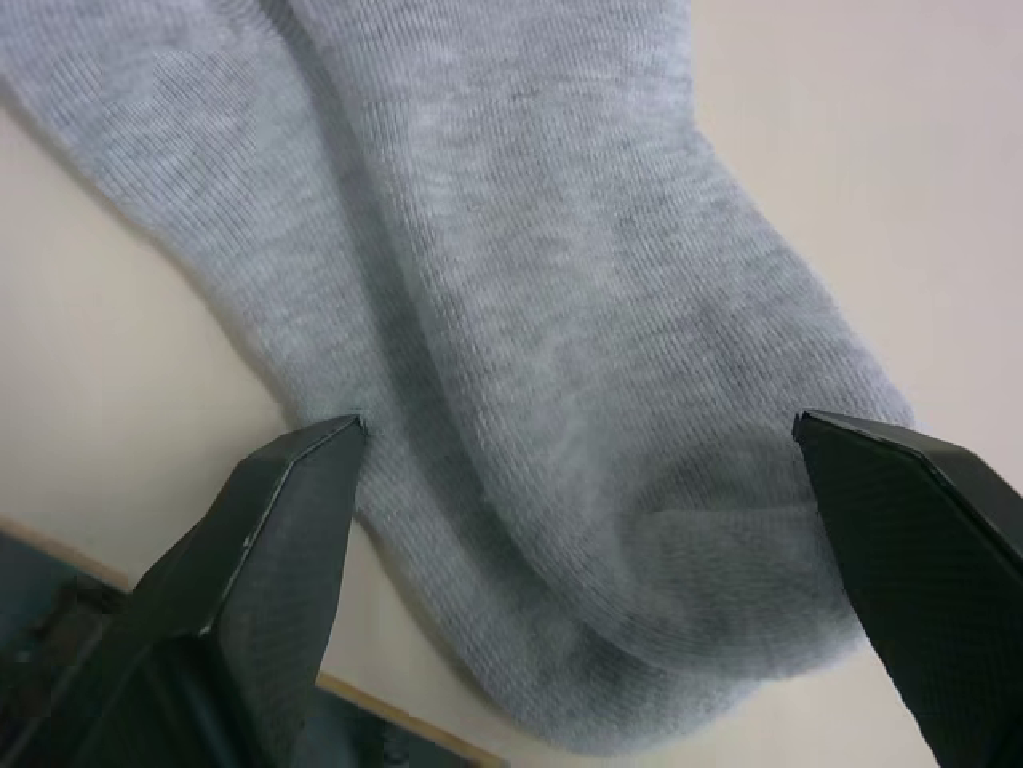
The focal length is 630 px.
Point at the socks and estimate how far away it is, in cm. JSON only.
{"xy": [528, 319], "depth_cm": 9.7}
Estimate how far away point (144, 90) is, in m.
0.093
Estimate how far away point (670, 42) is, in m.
0.111
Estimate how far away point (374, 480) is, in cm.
9.8
